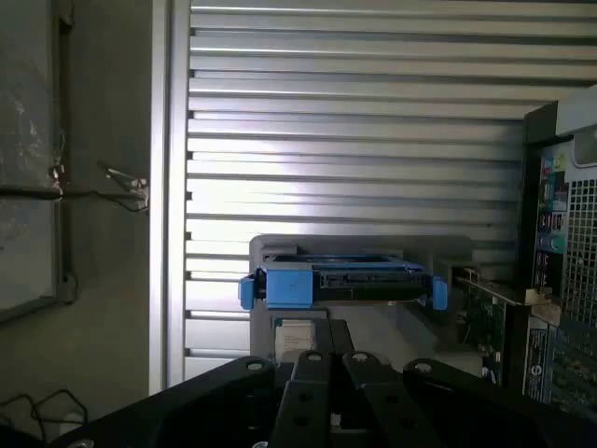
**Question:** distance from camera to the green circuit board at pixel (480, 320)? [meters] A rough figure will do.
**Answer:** Approx. 0.31 metres

